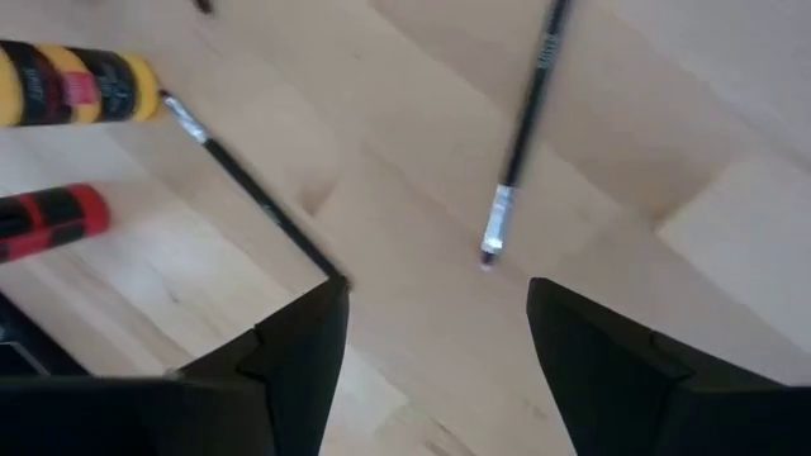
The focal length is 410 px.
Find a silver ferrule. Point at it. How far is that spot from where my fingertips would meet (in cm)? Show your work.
Where the fingertips would meet: at (443, 295), depth ≈ 10.9 cm
Silver ferrule: at (502, 203), depth ≈ 17.4 cm
Ahead = object depth − fingertip depth = 17.4 − 10.9 = 6.5 cm
Right of the fingertips ≈ 3.1 cm
Down from the fingertips ≈ -2.8 cm
Total distance = √(ahead² + right² + down²) = √(6.5² + 3.1² + (-2.8)²) = 7.7 cm
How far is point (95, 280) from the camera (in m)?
0.274
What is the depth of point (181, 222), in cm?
23.4
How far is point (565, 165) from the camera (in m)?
0.163
